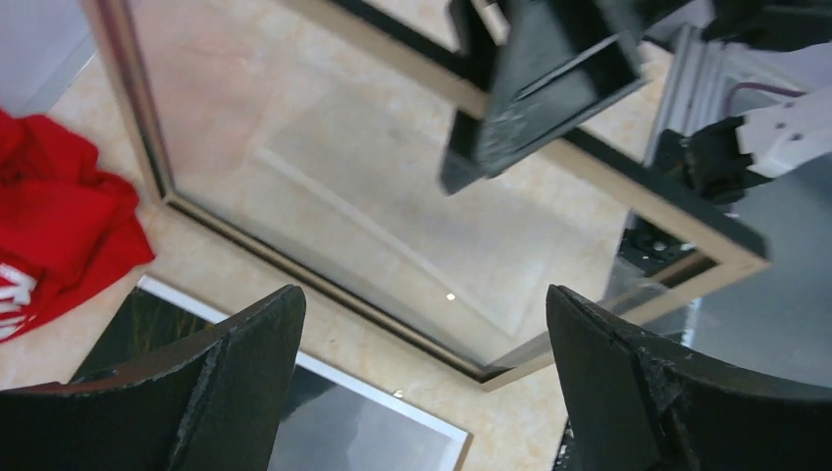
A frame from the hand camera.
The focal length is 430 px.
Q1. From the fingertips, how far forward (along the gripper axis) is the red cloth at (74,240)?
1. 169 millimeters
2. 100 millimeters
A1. 1

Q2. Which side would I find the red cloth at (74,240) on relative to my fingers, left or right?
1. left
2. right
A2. 1

